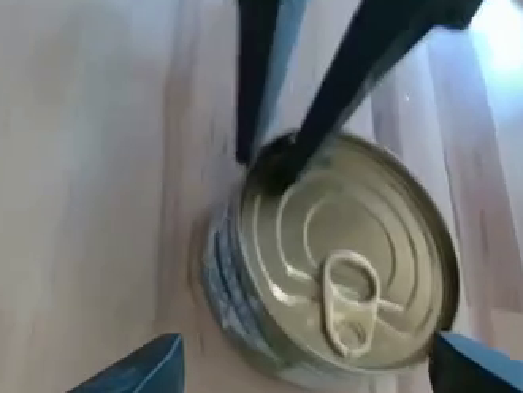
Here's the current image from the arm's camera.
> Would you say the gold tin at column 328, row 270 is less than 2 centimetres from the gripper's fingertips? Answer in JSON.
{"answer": false}
